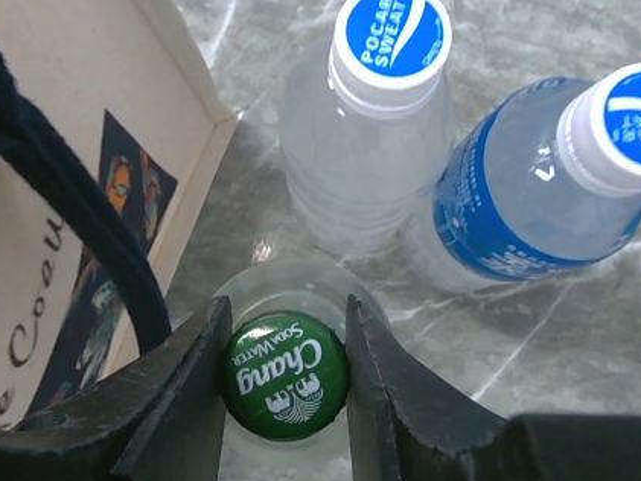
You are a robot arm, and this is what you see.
the spot at (186, 37) distance from viewpoint - 9.9 inches
the spot at (419, 142) observed depth - 7.3 inches
distance the spot at (232, 232) to the spot at (11, 125) - 9.8 inches
the spot at (532, 58) depth estimate - 14.5 inches
